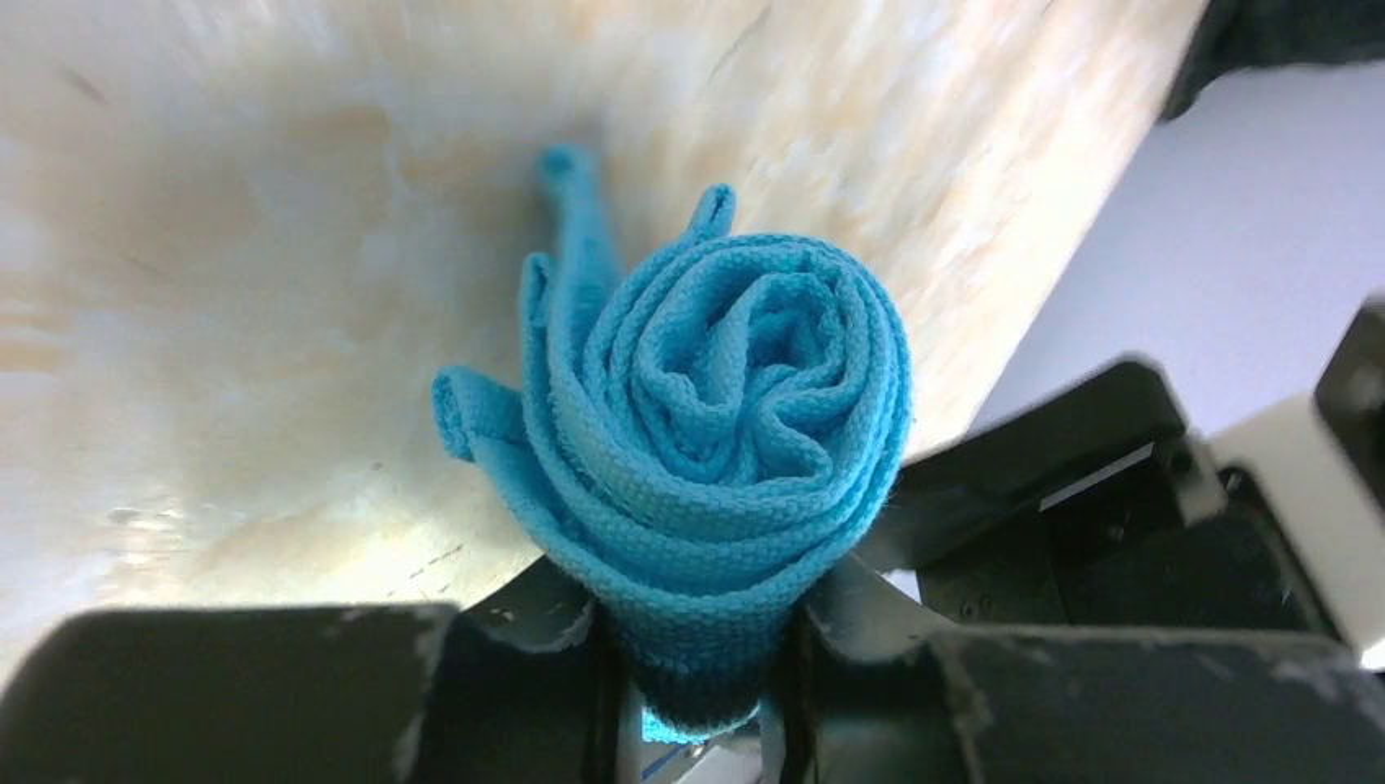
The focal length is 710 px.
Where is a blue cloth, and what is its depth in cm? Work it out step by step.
Location: (690, 449)
Edges: (523, 367), (848, 549)
Apparent size = √((848 − 523)² + (549 − 367)²) = 372 px
Real size ≈ 4.9 cm
Depth = focal length × real size / apparent size = 710 × 4.9 / 372 = 9.4 cm
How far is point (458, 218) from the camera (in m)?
0.115
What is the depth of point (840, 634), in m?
0.067
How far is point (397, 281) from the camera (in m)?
0.113
